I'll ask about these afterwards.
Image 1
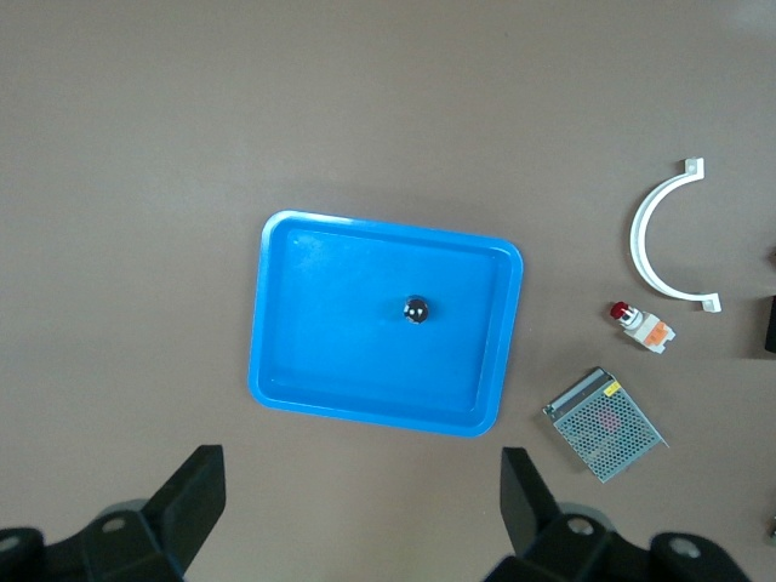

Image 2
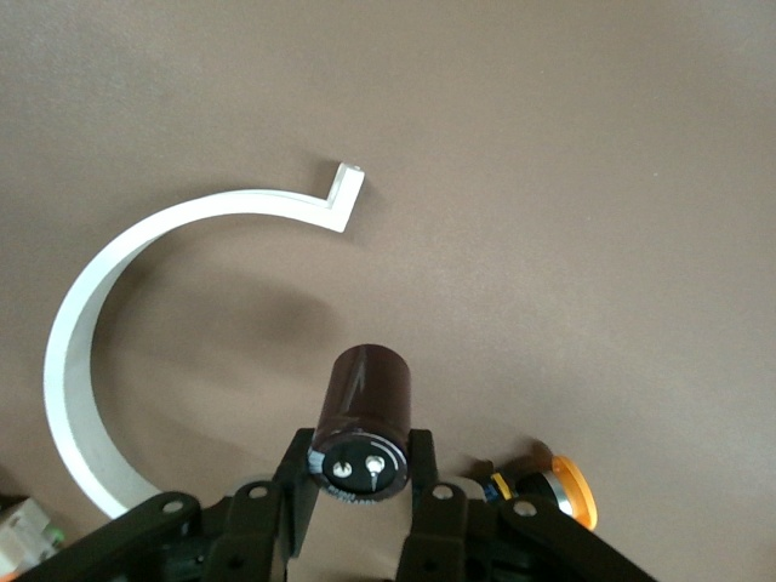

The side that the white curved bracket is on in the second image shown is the left.
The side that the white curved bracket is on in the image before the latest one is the right.
